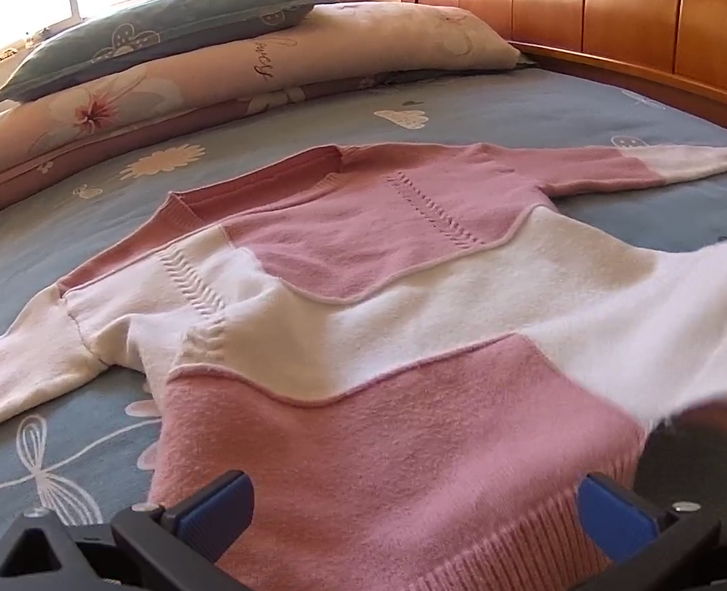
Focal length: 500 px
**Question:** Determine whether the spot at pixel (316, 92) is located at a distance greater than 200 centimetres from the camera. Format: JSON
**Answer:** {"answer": false}

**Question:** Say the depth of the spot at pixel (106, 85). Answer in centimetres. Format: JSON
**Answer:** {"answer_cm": 79.3}

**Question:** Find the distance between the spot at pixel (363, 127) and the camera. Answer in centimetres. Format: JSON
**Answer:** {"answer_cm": 73.8}

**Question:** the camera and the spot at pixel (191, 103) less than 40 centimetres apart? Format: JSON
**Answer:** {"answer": false}

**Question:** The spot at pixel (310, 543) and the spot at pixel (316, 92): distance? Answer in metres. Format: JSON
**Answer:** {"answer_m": 0.944}

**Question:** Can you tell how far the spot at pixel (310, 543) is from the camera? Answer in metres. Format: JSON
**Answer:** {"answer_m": 0.195}

